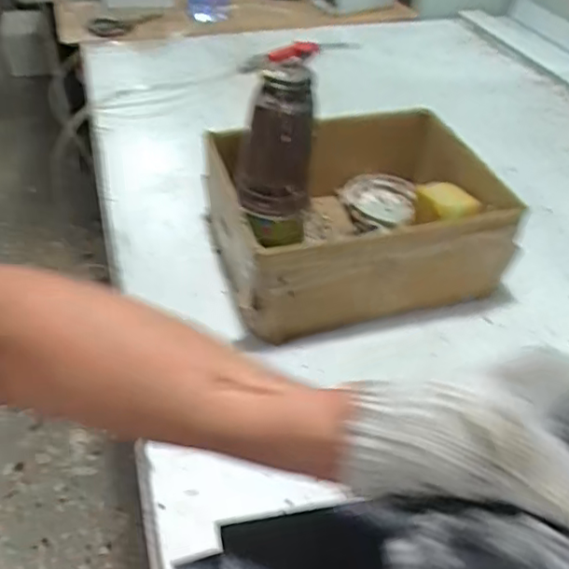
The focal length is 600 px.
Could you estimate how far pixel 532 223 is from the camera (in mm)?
835

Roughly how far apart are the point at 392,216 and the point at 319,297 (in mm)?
245

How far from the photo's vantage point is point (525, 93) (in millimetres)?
1189

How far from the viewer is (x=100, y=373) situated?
0.917 feet

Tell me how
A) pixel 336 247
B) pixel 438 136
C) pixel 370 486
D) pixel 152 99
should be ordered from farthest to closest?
pixel 152 99 → pixel 438 136 → pixel 336 247 → pixel 370 486

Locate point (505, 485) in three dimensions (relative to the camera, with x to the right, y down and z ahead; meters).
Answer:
(0.076, 0.070, 0.207)

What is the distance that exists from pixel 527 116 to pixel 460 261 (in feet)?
1.813

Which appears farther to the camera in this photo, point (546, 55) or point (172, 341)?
point (546, 55)

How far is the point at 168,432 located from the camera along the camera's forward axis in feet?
0.931

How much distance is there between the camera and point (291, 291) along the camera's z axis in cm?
61.3

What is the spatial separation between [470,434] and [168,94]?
97.1 centimetres

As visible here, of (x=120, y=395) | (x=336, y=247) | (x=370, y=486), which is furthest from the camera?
(x=336, y=247)

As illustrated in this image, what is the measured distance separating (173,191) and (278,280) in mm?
341

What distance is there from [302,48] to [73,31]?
1.807ft

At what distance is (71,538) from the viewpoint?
133.2 centimetres

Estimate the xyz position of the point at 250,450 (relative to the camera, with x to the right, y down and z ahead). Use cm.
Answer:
(-1.6, 7.6, 27.3)

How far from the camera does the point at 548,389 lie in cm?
22.3

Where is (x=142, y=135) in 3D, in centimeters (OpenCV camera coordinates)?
(-24.0, -25.1, 100.8)

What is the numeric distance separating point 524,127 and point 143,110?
2.154 feet

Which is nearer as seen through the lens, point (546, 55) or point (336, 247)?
point (336, 247)

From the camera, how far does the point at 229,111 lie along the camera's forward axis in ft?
3.737

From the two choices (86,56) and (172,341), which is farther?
(86,56)

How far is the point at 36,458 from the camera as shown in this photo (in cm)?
146.1
